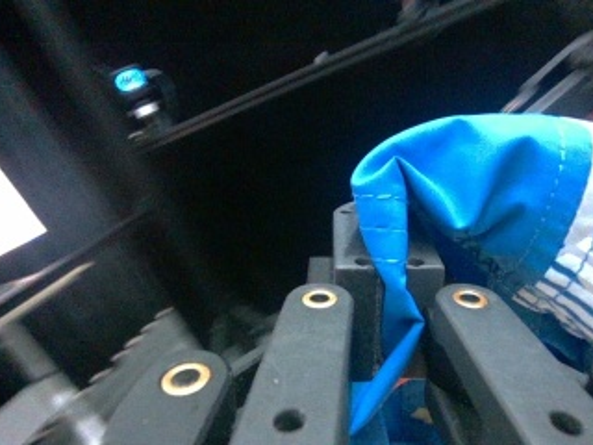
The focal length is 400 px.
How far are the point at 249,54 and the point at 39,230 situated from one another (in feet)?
3.526

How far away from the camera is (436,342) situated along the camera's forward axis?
75 mm

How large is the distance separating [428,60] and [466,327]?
1135 mm

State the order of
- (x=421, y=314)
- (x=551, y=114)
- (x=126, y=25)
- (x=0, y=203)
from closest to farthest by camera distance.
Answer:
(x=421, y=314) → (x=551, y=114) → (x=126, y=25) → (x=0, y=203)

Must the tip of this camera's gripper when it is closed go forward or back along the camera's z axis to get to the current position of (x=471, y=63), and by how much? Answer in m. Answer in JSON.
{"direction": "forward", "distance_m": 0.903}

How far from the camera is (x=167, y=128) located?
1.355m

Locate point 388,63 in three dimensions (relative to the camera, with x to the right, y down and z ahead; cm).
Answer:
(25.6, -44.1, 109.7)

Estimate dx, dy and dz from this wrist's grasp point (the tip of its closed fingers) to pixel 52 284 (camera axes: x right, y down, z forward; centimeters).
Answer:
(-73.7, 17.6, 114.4)

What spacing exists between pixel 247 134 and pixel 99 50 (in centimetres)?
59.2

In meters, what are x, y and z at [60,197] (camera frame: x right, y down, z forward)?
(-0.933, -0.100, 1.685)

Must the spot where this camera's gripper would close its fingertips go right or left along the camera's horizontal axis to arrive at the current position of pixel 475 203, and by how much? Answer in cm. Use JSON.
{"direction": "right", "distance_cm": 1.9}

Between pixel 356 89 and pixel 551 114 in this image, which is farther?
pixel 356 89

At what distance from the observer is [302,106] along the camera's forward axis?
124.9 centimetres

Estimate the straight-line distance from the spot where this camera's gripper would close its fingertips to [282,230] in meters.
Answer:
1.398

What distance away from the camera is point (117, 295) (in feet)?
6.739

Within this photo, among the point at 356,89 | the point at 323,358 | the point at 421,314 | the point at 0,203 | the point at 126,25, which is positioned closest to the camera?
the point at 323,358

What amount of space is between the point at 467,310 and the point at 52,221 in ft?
6.278

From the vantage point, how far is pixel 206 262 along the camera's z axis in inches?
60.90

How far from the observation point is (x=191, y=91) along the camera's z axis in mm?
1392

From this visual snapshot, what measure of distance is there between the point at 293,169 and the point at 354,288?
130.5cm

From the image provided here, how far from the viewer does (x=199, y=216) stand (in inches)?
63.07

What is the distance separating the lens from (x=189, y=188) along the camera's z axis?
1.551 meters

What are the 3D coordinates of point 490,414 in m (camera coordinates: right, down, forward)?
(0.027, 0.027, 0.053)

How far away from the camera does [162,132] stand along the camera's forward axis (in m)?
1.366

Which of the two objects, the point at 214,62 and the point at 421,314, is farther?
the point at 214,62

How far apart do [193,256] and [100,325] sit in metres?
0.965

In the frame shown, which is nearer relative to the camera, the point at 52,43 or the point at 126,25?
the point at 52,43
